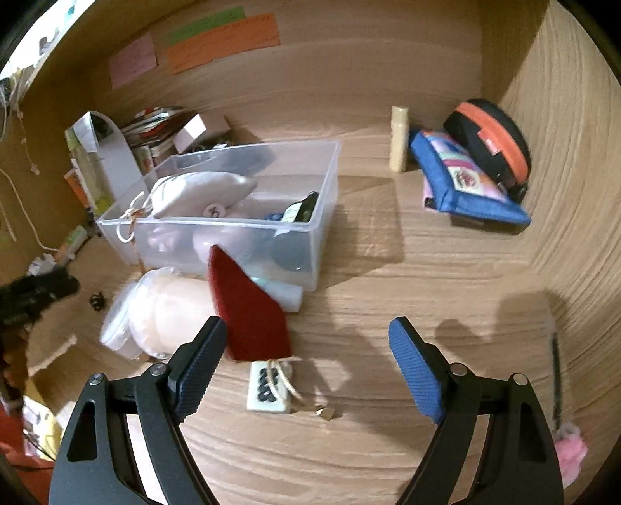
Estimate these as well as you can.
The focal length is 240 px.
I want to know how far point (336,231) is from the camera. 0.253 m.
I need the depth offset of point (328,274) relative to point (243,403), please. 0.074 m.
If I'm looking through this camera, how far away is point (221,115)? 0.351 m.
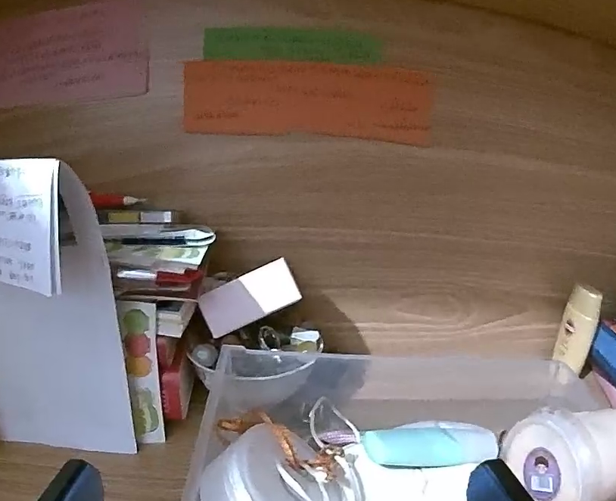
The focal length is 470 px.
I want to know how far point (75,138) is from the camera. 0.358 m.
I need the depth offset of point (590,146) relative to point (147,315), please. 0.103 m.
If I'm looking through this camera, how far away is point (161,432)? 0.309 m.
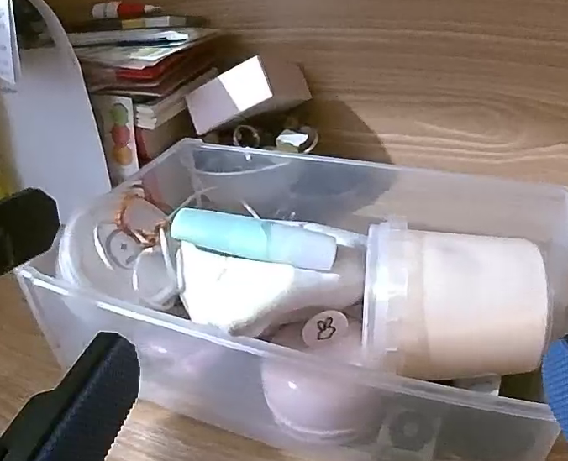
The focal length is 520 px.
I want to know how far point (336,192) is from the camera. 0.328 m.
If I'm looking through this camera, how far away is point (428,142)? 0.409 m.
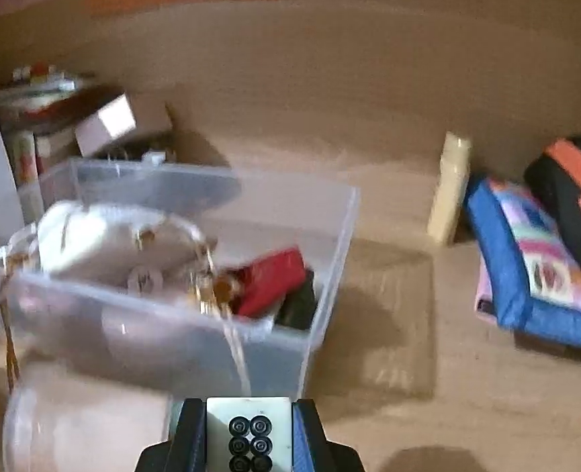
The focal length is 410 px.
I want to know how far point (388,456) is from the camera. 0.188 m.
If I'm looking through this camera, how far away is point (85,251)? 0.193 m.
